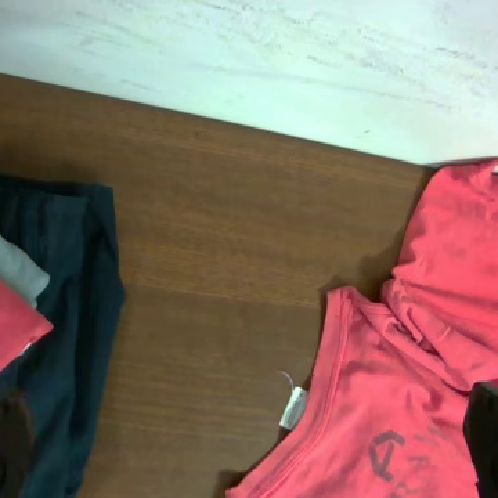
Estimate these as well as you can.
| fingertip approach distance the dark navy garment near column 51, row 219 (centimeters) | 19.4 |
| lateral correction for the dark navy garment near column 51, row 219 | left |
| the white tag near column 295, row 408 depth (from camera) (centimeters) | 35.0 |
| the white tag near column 295, row 408 offset from gripper (L/R) (centimeters; positive means right) | +3.3 |
